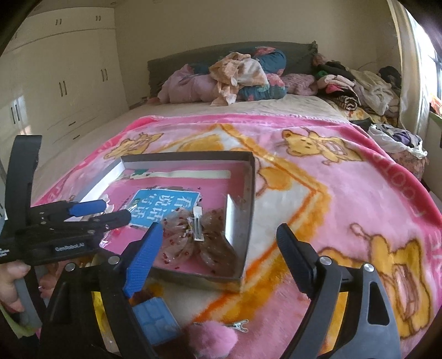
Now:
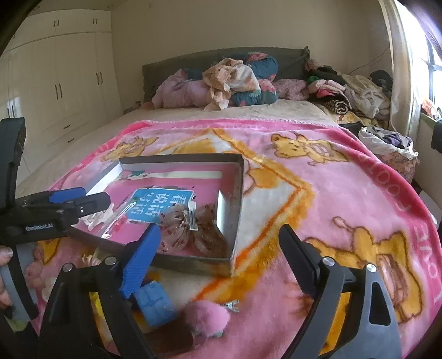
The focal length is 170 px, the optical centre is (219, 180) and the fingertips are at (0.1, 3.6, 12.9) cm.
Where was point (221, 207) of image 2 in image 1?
[230, 213]
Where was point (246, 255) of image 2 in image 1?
[257, 267]
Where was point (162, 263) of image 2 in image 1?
[164, 276]
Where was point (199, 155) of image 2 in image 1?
[206, 152]
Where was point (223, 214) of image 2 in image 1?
[232, 221]
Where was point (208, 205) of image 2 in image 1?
[216, 211]
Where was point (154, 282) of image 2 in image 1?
[155, 298]
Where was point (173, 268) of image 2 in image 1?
[176, 281]
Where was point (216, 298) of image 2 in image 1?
[223, 317]
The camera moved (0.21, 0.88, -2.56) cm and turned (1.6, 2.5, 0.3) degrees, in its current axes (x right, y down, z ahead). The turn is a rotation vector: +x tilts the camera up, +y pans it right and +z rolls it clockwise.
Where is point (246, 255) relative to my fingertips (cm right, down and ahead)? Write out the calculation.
Match in image 1: (257, 267)
Lens distortion: too large to triangulate
Depth by eye ≈ 18.3 cm
Right of the camera ≈ 3.1 cm
Down from the camera ≈ 8.7 cm
From the fingertips = (right, down, depth) − fingertips = (3.1, 8.7, 18.3) − (0.1, 3.6, 12.9) = (3.0, 5.1, 5.4) cm
Is that point where the fingertips would close? no
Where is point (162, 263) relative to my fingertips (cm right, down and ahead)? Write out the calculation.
Match in image 1: (164, 276)
Lens distortion: too large to triangulate
Depth by eye ≈ 16.0 cm
Right of the camera ≈ -6.2 cm
Down from the camera ≈ 8.9 cm
From the fingertips = (right, down, depth) − fingertips = (-6.2, 8.9, 16.0) − (0.1, 3.6, 12.9) = (-6.3, 5.3, 3.1) cm
Is that point where the fingertips would close? no
